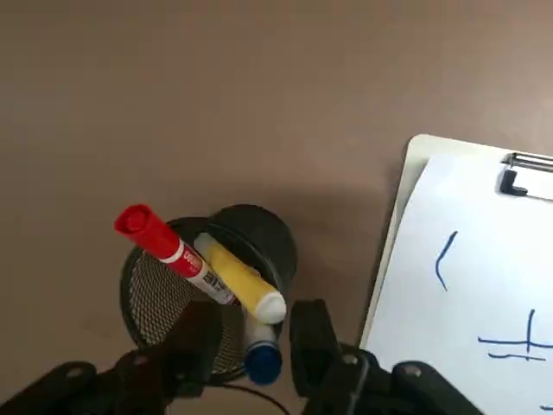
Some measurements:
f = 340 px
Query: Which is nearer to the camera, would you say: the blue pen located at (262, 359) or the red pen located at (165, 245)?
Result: the blue pen
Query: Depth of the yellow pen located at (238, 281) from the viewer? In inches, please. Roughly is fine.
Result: 7 in
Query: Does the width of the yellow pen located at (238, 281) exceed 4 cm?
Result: no
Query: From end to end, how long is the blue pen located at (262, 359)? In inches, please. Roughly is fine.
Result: 1 in
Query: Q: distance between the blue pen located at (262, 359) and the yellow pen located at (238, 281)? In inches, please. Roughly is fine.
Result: 2 in
